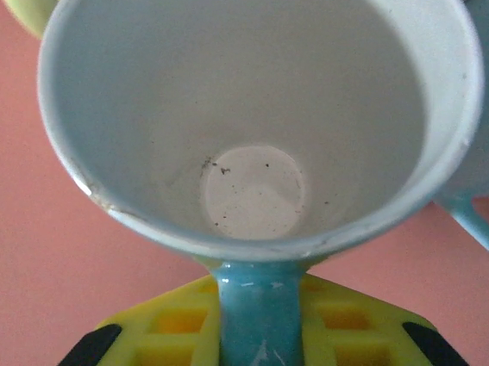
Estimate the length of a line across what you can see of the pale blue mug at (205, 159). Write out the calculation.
Physical span ≈ 6.6 cm
Edge pixels: (60, 159), (460, 159)
Apparent span = 460 - 60 = 400 px
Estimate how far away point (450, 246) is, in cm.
17.2
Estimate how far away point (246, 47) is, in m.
0.100
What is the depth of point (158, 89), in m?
0.092
